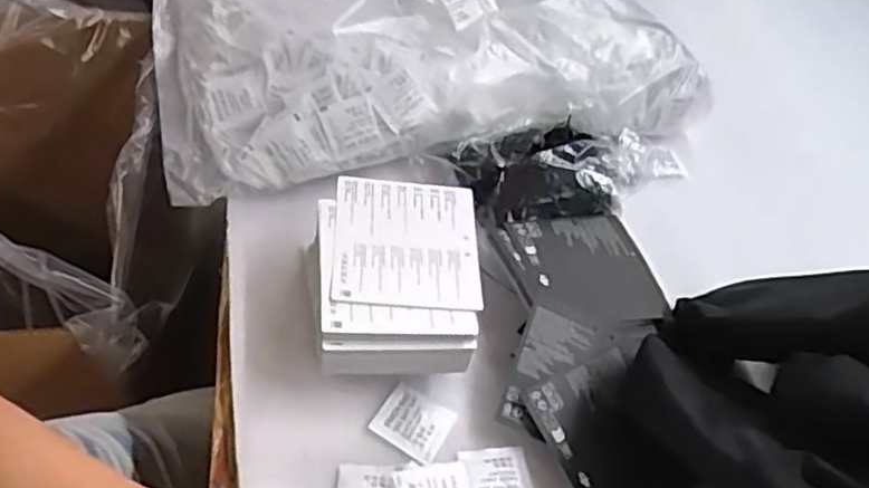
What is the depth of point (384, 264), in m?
0.432
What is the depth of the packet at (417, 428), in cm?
43.7
